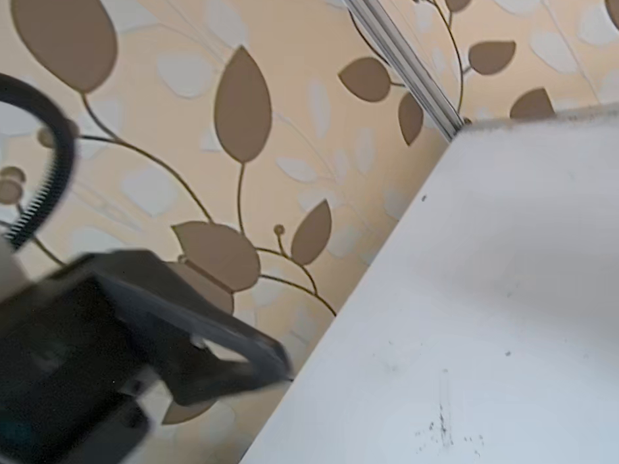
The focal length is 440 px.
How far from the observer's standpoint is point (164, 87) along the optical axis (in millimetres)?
707

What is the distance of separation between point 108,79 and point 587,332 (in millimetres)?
647

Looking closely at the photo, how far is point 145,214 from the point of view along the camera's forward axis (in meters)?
0.710

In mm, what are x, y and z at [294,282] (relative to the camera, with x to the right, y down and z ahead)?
(-17, 83, 789)

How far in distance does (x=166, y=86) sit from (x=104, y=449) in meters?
0.582

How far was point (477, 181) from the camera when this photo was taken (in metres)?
0.648

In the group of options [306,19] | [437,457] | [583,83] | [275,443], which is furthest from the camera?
[306,19]

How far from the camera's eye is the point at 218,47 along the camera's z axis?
0.725 meters

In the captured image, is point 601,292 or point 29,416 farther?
point 601,292

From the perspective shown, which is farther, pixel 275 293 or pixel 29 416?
pixel 275 293

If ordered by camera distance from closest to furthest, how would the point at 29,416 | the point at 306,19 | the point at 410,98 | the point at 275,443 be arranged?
the point at 29,416, the point at 275,443, the point at 306,19, the point at 410,98

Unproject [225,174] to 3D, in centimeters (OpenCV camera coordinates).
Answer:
(-11.0, -7.7, 74.1)

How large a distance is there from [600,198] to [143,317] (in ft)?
1.495

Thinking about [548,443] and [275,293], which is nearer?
[548,443]

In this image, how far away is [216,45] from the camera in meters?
0.724

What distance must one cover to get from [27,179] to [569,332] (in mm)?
650

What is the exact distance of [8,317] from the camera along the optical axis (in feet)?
0.597

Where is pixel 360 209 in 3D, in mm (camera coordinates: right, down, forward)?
(98, -37, 821)

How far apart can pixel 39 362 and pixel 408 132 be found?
0.751 metres

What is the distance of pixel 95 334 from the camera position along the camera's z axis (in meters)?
0.200

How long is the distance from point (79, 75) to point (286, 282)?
36.1cm

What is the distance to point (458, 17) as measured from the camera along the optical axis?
2.122 feet

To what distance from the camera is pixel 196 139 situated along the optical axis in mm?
724
